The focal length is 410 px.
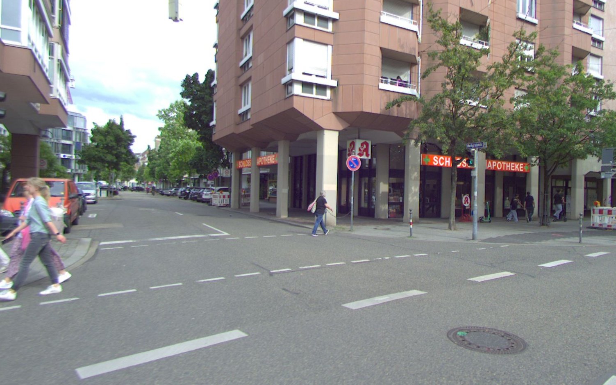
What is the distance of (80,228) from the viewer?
15.9 metres

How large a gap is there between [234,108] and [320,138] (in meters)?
9.71

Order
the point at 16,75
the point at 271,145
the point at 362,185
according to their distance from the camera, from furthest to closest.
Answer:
the point at 271,145, the point at 362,185, the point at 16,75

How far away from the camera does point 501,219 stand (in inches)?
904

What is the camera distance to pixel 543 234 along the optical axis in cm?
1582

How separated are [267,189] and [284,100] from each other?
28.7 m

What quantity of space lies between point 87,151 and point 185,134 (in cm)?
1370

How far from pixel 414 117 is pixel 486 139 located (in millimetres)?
4038

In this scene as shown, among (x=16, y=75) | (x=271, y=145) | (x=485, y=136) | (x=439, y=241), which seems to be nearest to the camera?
(x=439, y=241)

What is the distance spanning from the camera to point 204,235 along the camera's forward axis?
13.4m

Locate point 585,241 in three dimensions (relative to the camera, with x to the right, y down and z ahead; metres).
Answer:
(9.91, 1.68, 13.92)

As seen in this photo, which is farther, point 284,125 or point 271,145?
point 271,145

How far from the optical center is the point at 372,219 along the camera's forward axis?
21599 millimetres

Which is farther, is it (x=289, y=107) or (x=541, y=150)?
(x=541, y=150)

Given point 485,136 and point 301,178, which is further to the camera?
point 301,178

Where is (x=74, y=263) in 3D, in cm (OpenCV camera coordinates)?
(-474, 138, 868)

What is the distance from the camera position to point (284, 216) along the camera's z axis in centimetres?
2286

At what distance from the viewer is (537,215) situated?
80.8 ft

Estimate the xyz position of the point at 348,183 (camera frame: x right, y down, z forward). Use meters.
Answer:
(2.64, -0.58, 26.43)

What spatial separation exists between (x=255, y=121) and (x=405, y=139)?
8576 mm

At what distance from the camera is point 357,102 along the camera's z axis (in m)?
17.9

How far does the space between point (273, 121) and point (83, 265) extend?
13.7 meters

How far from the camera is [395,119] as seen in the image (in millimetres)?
18953
